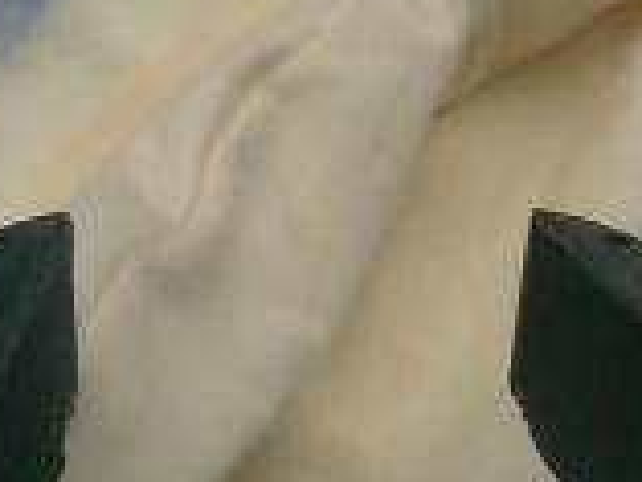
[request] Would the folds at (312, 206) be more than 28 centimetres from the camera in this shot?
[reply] no
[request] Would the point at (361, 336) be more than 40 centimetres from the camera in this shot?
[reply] no
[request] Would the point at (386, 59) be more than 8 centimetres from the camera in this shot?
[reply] yes
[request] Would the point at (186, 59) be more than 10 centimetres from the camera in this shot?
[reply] yes
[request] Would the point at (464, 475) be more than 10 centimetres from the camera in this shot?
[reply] yes
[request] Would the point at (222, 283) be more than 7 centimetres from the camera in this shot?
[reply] yes
